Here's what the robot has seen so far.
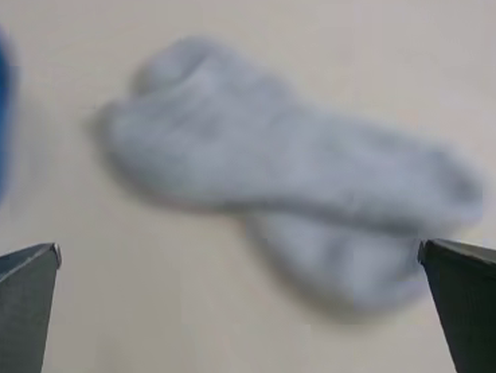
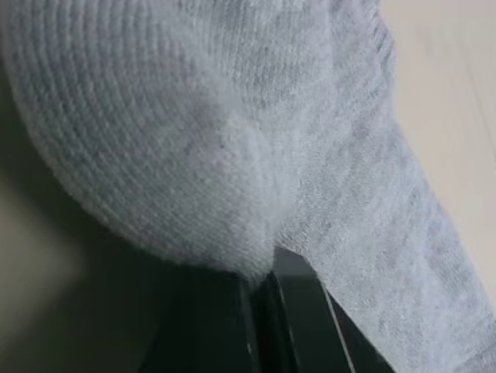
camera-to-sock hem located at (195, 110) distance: 7.0 cm.
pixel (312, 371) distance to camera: 6.3 cm.
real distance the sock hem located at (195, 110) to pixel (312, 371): 3.5 cm.
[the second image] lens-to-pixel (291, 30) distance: 10.4 cm.
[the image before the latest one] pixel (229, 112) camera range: 28.1 cm.
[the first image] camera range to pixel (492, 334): 8.3 cm.
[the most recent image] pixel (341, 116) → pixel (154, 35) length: 6.6 cm.
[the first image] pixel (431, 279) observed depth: 10.4 cm.
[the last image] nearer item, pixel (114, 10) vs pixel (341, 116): Pixel (114, 10).
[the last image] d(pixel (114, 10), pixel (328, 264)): 7.2 cm.
